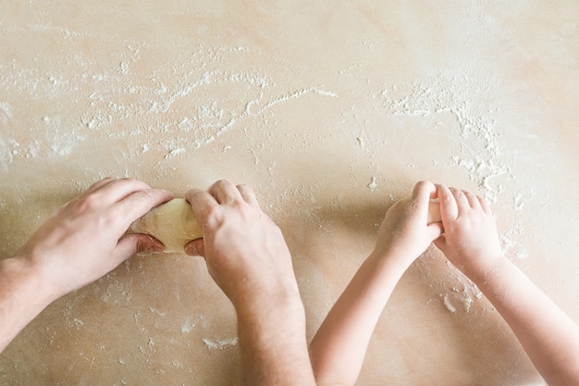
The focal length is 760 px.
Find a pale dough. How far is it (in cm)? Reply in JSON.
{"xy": [170, 225], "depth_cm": 72.1}
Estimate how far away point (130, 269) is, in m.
0.762
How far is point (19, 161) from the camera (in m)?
0.765
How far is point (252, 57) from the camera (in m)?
0.795
